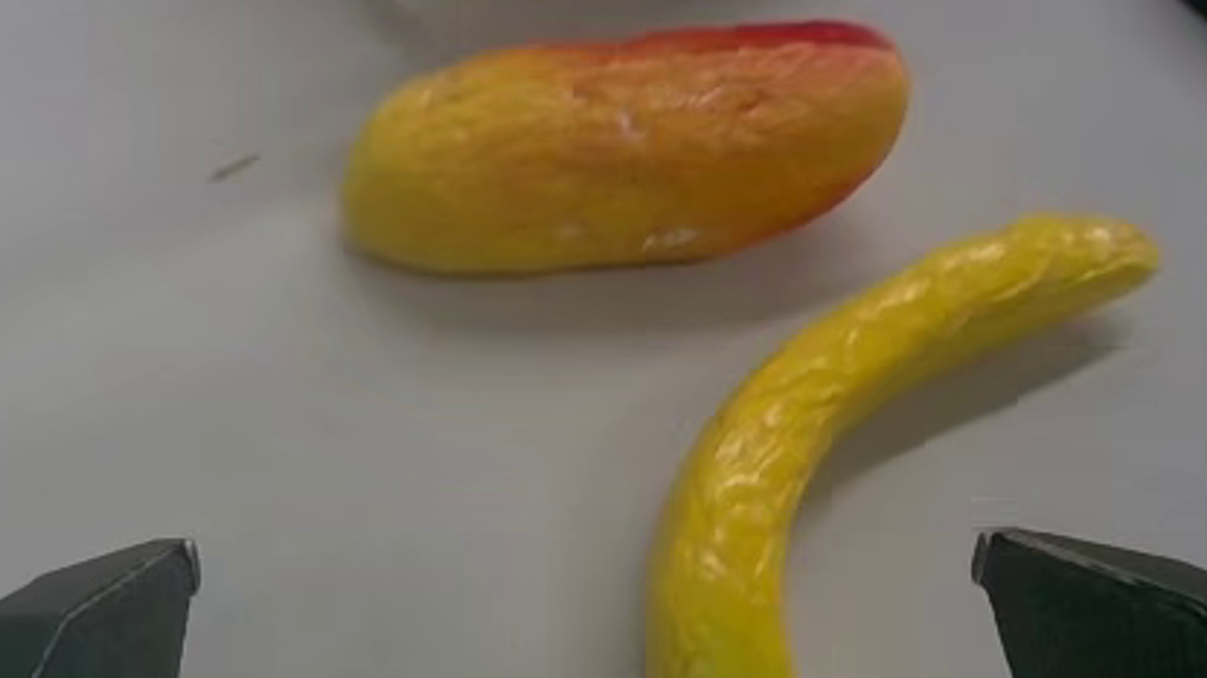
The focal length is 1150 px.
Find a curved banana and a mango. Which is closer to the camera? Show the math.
Curved banana: pixel (722, 673), depth ~ 17.7 cm
Mango: pixel (676, 144), depth ~ 20.7 cm
Comparison: 17.7 < 20.7
Closer: curved banana
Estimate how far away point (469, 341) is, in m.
0.239
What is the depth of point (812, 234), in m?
0.247
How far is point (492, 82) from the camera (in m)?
0.213
